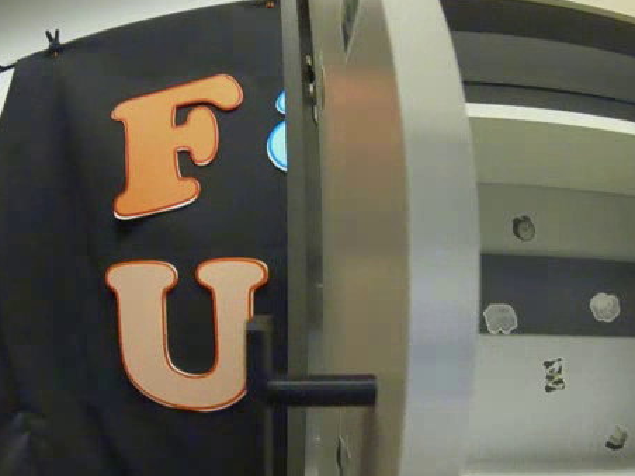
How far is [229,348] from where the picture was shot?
63.8 cm

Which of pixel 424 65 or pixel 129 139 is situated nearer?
pixel 424 65

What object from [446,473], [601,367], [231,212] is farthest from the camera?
[231,212]

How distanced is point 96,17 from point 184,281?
28.84 inches

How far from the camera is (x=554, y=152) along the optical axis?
0.399 meters

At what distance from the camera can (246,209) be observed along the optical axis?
2.186 feet

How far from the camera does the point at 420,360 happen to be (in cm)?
10.0

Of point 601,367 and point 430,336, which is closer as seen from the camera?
point 430,336

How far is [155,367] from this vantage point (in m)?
0.655

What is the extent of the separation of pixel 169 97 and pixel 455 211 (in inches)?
28.64

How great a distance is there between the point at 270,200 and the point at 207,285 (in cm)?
17.3

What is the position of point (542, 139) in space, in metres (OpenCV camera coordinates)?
(0.208, -0.114, 0.374)

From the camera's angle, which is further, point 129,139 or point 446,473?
point 129,139

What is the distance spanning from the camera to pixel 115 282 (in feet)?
2.214

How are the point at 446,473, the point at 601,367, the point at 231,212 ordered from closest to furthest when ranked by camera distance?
the point at 446,473, the point at 601,367, the point at 231,212

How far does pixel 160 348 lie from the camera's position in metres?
0.655

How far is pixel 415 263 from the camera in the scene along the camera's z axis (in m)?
0.104

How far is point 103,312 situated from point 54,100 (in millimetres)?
516

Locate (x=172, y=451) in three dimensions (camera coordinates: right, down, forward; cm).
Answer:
(-23.9, 39.6, 63.5)

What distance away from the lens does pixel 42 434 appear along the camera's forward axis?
700 mm

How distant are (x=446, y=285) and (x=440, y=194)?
0.081 ft

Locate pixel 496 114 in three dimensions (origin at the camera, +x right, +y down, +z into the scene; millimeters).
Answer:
(151, -125, 349)

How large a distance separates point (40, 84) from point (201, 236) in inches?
22.47
